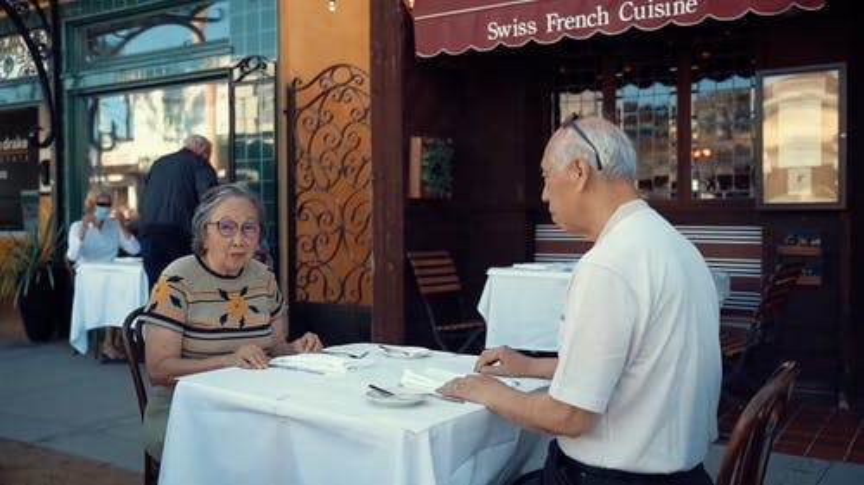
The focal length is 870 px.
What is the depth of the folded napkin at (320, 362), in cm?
258.0
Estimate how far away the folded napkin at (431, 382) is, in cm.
231.2
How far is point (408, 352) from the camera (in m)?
2.857
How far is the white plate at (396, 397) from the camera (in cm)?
208.6
